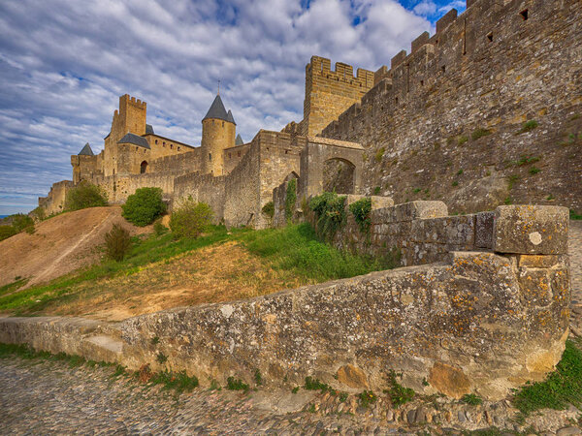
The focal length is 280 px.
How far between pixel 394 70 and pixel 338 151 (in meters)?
4.53

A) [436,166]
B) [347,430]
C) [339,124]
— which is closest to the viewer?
[347,430]

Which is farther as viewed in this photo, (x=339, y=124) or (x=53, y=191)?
(x=53, y=191)

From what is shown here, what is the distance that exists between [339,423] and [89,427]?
8.81 ft

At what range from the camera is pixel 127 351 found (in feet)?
12.7

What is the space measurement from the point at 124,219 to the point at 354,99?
26134mm

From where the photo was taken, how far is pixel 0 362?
17.9ft

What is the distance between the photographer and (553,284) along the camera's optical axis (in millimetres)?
2244

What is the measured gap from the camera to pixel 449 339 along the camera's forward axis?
91.3 inches

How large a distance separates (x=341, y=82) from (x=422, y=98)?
1048 cm

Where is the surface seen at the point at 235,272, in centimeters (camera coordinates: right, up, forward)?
(-149, -147, 751)

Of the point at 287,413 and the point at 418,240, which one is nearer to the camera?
the point at 287,413

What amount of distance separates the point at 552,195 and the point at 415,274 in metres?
6.50

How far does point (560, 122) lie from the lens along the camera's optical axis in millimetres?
6703

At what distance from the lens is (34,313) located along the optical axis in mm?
7719

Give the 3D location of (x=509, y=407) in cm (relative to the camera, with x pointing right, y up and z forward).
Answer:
(161, -139, 206)

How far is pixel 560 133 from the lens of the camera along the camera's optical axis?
6.67m

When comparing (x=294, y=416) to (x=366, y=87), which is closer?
(x=294, y=416)

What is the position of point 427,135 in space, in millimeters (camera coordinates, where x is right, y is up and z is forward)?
(5034, 3063, 10352)

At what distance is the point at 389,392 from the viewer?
2.38 meters

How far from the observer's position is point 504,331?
2215 mm

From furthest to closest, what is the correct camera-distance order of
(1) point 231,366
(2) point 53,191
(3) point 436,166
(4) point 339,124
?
(2) point 53,191 → (4) point 339,124 → (3) point 436,166 → (1) point 231,366

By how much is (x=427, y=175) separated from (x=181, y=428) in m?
9.97
